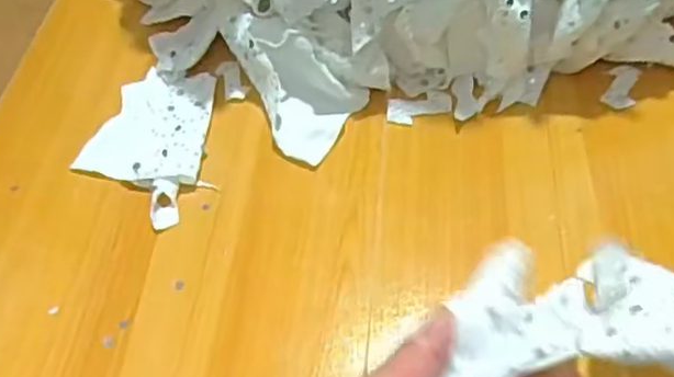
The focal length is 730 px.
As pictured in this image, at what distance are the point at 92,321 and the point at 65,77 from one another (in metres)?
0.213

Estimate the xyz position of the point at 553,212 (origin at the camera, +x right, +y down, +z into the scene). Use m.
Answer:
(0.134, 0.015, 0.450)

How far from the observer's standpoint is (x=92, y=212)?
47.6 cm

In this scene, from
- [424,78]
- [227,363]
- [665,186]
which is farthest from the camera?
[424,78]

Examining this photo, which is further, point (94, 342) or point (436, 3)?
point (436, 3)

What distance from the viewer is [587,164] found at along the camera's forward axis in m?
0.468

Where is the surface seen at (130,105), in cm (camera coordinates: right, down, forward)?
(-15.1, -6.0, 53.1)

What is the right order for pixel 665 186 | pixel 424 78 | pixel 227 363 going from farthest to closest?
pixel 424 78 → pixel 665 186 → pixel 227 363

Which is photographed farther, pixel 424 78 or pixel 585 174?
pixel 424 78

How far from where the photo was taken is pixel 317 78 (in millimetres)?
501

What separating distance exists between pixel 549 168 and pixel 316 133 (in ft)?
0.514

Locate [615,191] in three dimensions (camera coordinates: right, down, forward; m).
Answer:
(0.173, 0.002, 0.455)

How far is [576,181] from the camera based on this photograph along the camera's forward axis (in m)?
0.462

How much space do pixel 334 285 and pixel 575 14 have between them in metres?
0.228

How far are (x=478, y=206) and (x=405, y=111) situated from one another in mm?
91

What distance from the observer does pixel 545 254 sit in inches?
16.95

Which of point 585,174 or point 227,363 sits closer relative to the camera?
point 227,363

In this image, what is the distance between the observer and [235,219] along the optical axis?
0.466 meters

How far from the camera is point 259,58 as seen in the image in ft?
1.649

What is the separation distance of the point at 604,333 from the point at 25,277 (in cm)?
33.5

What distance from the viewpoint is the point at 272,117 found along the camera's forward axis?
0.507 metres

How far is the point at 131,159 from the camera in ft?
1.613

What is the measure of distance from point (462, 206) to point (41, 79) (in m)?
0.331
